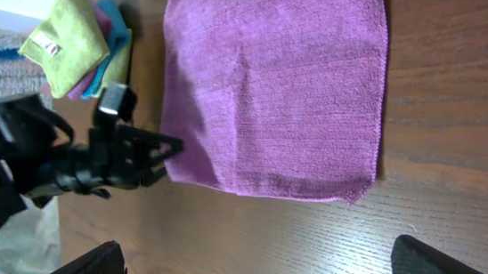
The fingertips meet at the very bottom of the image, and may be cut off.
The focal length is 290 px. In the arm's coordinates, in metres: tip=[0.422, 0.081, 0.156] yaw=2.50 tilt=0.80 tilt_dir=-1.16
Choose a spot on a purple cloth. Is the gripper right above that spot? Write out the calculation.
Purple cloth: at (276, 62)
Spot straight below the gripper: (398, 191)
Offset right in the image: about -0.117 m
Offset up in the image: about 0.115 m
Image right, in the arm's axes = (cos(yaw), sin(yaw)) = (cos(2.50), sin(2.50)) = (-0.801, 0.598)
Image up, in the arm's axes = (-sin(yaw), cos(yaw)) = (-0.598, -0.801)
Move = offset right * image right + offset up * image up = -0.117 * (-0.801, 0.598) + 0.115 * (-0.598, -0.801) = (0.025, -0.162) m
Goal = tip + move = (0.422, 0.081) + (0.025, -0.162) = (0.447, -0.081) m
Distance to move = sqrt(0.025^2 + (-0.162)^2) = 0.164 m
Lined up (within 0.02 m)? 0.164 >= 0.02, so no
